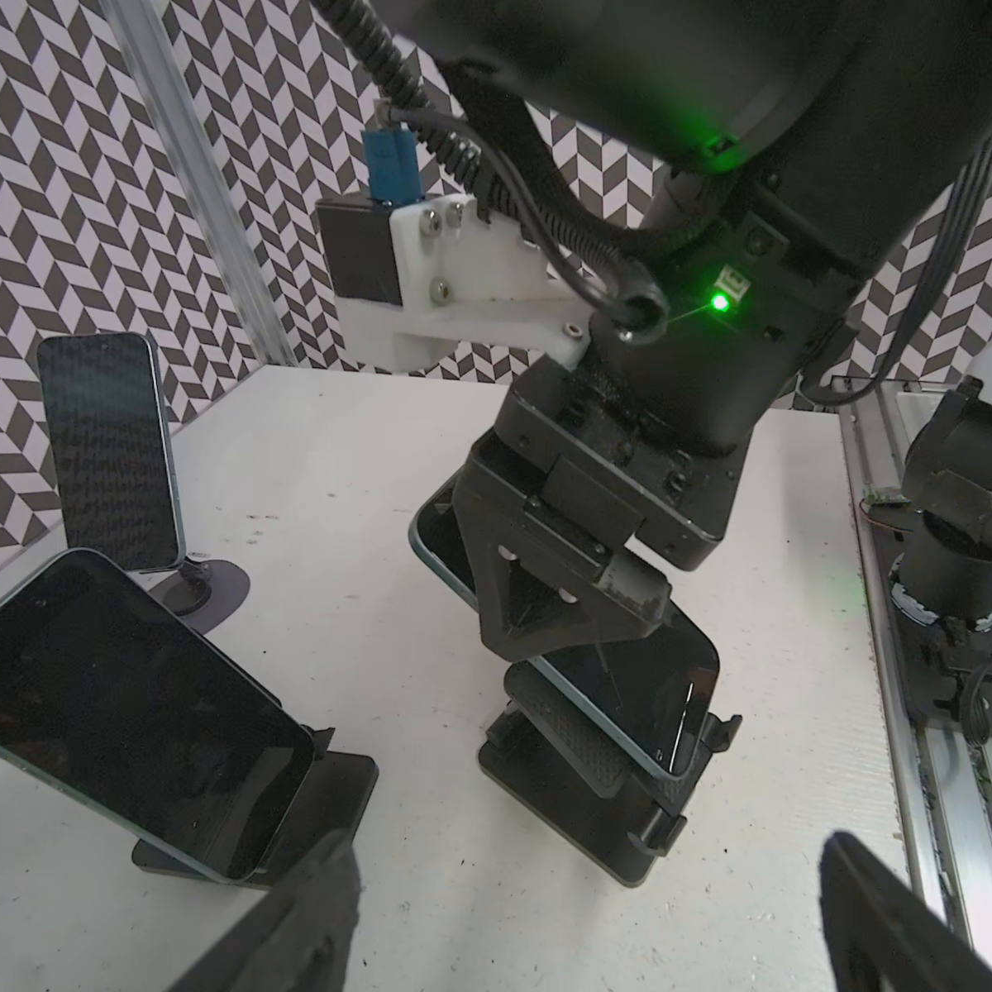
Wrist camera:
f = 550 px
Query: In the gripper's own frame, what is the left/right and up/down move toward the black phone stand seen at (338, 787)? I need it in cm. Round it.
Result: left by 13, down by 17
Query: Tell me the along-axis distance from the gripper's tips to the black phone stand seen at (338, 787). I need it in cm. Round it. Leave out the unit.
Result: 17
